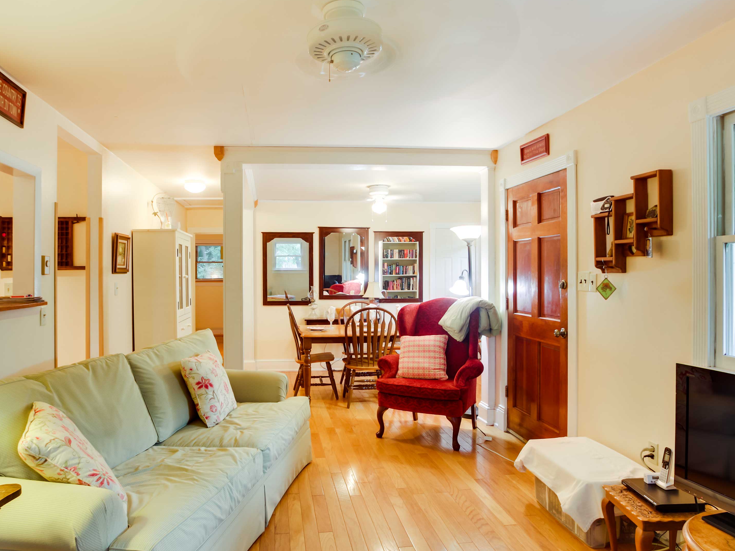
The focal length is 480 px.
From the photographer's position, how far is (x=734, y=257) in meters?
2.24

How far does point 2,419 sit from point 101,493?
1.80 feet

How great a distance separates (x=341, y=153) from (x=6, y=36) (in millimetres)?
2468

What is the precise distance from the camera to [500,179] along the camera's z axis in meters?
4.21

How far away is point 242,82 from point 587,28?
168cm

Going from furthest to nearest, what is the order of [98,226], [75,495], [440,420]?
[440,420] → [98,226] → [75,495]

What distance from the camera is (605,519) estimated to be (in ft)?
7.43

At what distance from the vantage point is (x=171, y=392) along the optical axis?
8.83 ft

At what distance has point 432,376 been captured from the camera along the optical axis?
391 centimetres

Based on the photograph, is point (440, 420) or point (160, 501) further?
point (440, 420)

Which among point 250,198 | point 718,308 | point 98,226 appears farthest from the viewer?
point 250,198

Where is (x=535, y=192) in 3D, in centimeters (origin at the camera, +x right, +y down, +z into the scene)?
(124, -61, 372)

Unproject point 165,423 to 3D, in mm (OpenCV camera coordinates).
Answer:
(-1112, 812, 2561)

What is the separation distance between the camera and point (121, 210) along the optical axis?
14.3 ft

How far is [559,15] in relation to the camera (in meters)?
2.05

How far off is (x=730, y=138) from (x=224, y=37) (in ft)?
7.41

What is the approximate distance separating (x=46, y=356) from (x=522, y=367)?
334 cm

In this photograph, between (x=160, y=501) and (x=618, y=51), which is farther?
(x=618, y=51)

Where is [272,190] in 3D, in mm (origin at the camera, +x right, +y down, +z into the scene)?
(-1195, -1051, 5979)

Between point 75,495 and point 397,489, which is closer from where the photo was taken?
point 75,495

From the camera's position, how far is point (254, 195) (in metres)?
5.99

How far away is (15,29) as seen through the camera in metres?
1.98

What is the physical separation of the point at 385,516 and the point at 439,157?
2857 mm
